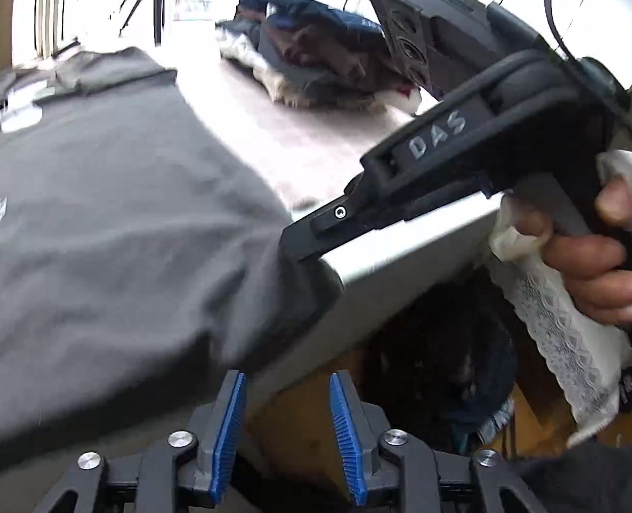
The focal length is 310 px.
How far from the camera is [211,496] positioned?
53 millimetres

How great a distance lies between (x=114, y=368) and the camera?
0.117 meters

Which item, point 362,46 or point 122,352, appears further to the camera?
point 362,46

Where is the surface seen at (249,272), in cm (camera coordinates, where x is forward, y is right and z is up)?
(17.8, -3.9, -0.9)

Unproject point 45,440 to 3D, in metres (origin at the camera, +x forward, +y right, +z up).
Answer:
(0.089, -0.133, -0.087)

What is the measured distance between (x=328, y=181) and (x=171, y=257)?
157mm

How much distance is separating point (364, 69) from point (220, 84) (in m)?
0.186

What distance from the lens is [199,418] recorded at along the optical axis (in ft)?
0.258

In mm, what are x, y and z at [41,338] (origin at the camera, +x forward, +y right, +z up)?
(110, -140, -37)

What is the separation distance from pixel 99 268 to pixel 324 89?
34.2 centimetres

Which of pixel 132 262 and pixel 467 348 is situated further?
pixel 467 348

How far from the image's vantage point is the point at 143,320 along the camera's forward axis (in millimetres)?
139

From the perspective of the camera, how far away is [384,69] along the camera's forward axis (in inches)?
14.51

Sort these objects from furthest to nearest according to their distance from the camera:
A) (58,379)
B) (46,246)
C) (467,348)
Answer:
(467,348), (46,246), (58,379)

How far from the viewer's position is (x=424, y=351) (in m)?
0.644

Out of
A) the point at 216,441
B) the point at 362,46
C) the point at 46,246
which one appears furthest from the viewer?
the point at 362,46

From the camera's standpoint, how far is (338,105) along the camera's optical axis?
0.403 metres

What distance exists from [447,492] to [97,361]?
5.95 inches

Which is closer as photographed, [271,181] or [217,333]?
[217,333]

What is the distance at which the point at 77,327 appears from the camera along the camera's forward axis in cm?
12.2

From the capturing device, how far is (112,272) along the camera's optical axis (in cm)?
15.0

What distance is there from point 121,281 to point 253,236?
0.284 feet

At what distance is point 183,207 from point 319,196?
110mm
